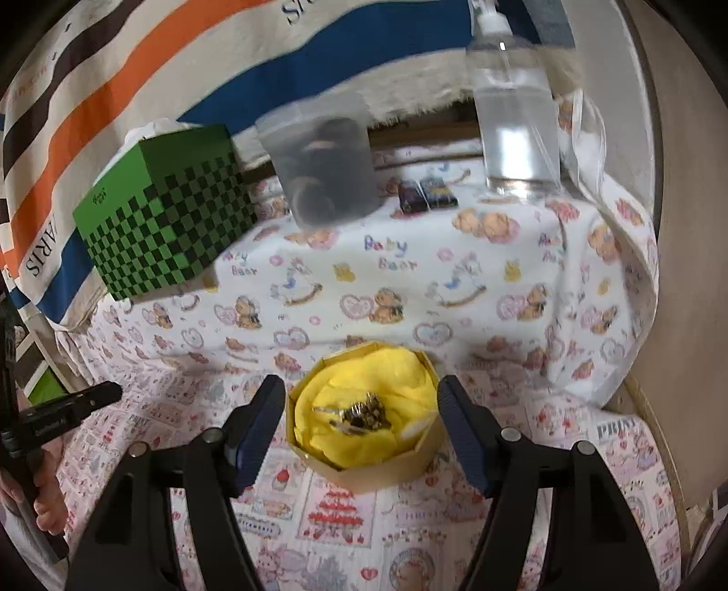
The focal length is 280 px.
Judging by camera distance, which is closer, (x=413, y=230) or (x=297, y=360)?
(x=413, y=230)

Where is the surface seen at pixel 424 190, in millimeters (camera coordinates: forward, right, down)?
(221, 53, -100)

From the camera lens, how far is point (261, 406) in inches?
3.51

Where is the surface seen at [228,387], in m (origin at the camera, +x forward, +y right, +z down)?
(0.290, -0.156, 0.094)

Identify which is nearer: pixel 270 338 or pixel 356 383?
pixel 356 383

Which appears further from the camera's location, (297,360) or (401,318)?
(297,360)

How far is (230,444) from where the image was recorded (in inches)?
2.72

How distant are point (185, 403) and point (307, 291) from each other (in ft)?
0.720

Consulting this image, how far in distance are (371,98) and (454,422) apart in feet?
0.831

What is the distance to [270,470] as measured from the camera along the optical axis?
0.194m

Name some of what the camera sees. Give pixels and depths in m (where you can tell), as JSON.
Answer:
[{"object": "green checkered cube", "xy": [169, 223], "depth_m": 0.178}, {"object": "clear pump bottle", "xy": [517, 114]}, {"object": "cloudy tub", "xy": [323, 168], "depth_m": 0.190}]

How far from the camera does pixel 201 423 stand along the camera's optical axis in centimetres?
24.9

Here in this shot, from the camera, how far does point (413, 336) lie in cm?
24.6

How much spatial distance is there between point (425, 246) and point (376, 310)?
73 millimetres

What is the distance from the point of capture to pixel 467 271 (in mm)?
193

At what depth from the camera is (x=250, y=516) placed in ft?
0.517

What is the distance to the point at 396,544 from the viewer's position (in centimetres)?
12.8

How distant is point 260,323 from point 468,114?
1.134 feet
